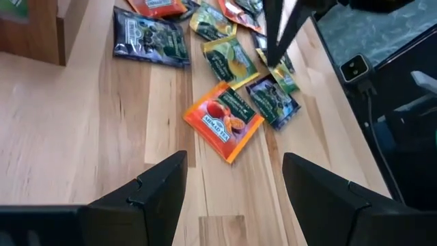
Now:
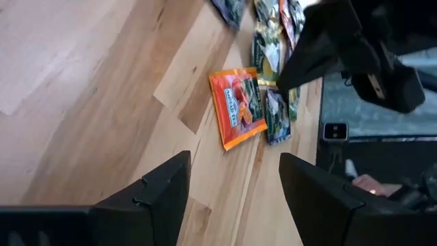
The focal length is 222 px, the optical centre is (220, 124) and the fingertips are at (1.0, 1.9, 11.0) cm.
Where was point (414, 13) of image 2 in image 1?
out of view
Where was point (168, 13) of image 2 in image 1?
[126, 98]
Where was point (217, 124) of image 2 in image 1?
[211, 148]
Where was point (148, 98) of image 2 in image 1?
[142, 167]
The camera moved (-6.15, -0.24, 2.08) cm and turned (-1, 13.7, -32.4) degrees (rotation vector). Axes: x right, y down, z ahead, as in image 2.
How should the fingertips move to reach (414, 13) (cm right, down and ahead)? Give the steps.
Match in image 1: out of view, so can't triangulate
Estimated depth ≈ 16.5 cm
Right of the camera ≈ 14.7 cm
Down from the camera ≈ -8.4 cm
Offset = (right, down, depth) - fingertips = (14.7, -8.4, 16.5) - (1.0, 1.9, 11.0) = (13.7, -10.3, 5.5) cm
Between the fingers? no
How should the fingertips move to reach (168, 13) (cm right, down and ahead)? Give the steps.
Match in image 1: (126, 98)
Lens distortion: small
With the camera's turn undone = (126, 98) rotated by (1, -13.7, 32.4) degrees = (93, 22)
Parallax in x = 93 - 168 = -75 px
Pixels from centre = 93 - 220 = -127 px
Depth = (focal length · move right - pixels from centre · move ahead) / parallax = (222 · (-6.15) - (-127) · 2.08) / (-75) = (-1365.3 - (-264.16)) / (-75) = -1101.14 / (-75) = 14.7 cm
Right of the camera = (x - centre x) · depth / focal length = (168 - 220) · 14.7 / 222 = -3.4 cm
Down from the camera = (y - centre y) · depth / focal length = (13 - 124) · 14.7 / 222 = -7.3 cm
Offset = (right, down, depth) - fingertips = (-3.4, -7.3, 14.7) - (1.0, 1.9, 11.0) = (-4.4, -9.2, 3.7) cm
Between the fingers? no
